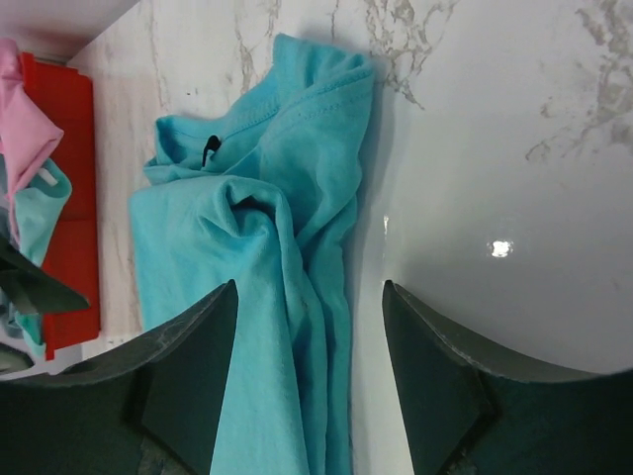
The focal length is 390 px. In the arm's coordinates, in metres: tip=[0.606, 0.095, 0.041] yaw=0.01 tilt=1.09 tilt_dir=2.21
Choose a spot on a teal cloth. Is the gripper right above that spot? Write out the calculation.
Teal cloth: at (262, 217)
Going straight down, the gripper lands at: (358, 283)
Offset right in the picture ≈ -0.024 m
Offset up in the picture ≈ 0.029 m
Picture right, in the arm's axes = (cos(yaw), sin(yaw)) = (cos(0.01), sin(0.01)) = (1.000, 0.010)
Picture up, in the arm's axes = (-sin(yaw), cos(yaw)) = (-0.010, 1.000)
Move = offset right × picture right + offset up × picture up = -0.024 × (1.000, 0.010) + 0.029 × (-0.010, 1.000) = (-0.024, 0.029) m
Target = tip + move = (0.606, 0.095) + (-0.024, 0.029) = (0.582, 0.124) m
Distance to move = √((-0.024)² + 0.029²) = 0.038 m
Lined up (within 0.02 m)? 0.038 ≥ 0.02, so no
